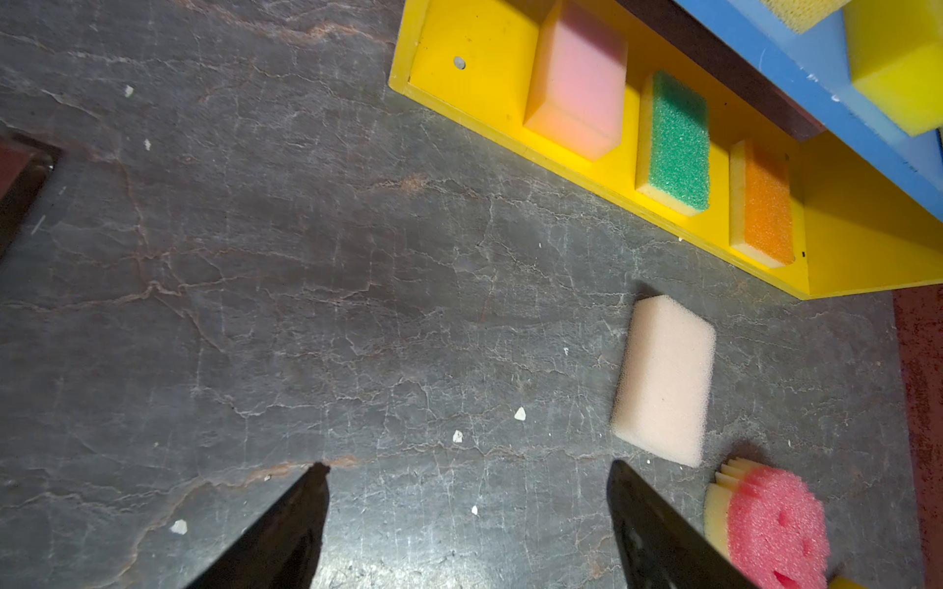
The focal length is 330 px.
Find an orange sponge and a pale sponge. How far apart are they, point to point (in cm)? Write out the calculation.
Orange sponge: pixel (761, 209), depth ≈ 34.3 cm
Pale sponge: pixel (659, 410), depth ≈ 25.0 cm
Offset across the image ≈ 22.8 cm
Depth offset = 34.3 - 25.0 = 9.3 cm
Distance = √(offset across the image² + depth offset²) = √(22.8² + 9.3²) = 24.6 cm
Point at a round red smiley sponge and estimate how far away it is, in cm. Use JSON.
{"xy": [764, 516], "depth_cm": 26.0}
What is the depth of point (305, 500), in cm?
8.2
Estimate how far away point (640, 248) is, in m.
0.309
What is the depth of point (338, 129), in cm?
21.8
